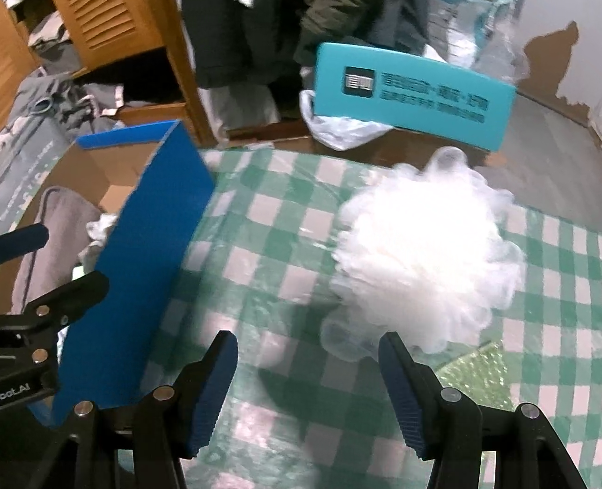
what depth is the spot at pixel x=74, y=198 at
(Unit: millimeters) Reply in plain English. In this image, the depth of the spot at pixel x=74, y=198 is roughly 304 millimeters.
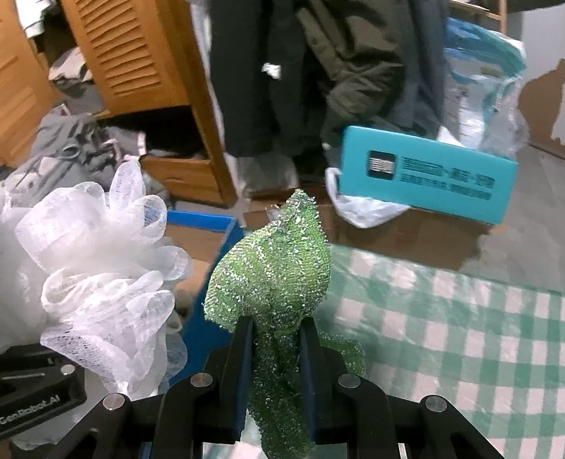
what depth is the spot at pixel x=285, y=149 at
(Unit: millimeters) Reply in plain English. In this image, the depth of the spot at pixel x=285, y=149 is roughly 623 millimeters.
